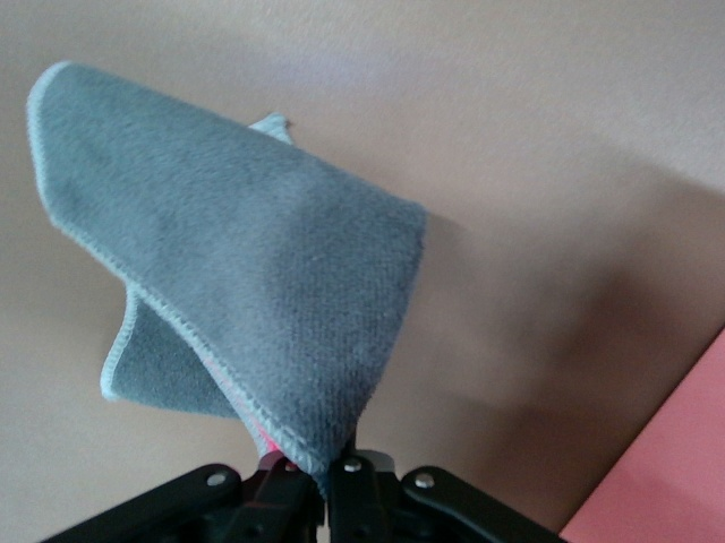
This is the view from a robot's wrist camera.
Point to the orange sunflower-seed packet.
I can't tell, because I don't see any orange sunflower-seed packet.
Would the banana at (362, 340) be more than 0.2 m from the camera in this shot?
This image doesn't seem to have a banana in it.
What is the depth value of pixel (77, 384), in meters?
The camera is 0.215 m from pixel (77, 384).
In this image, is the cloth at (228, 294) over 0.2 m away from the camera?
no
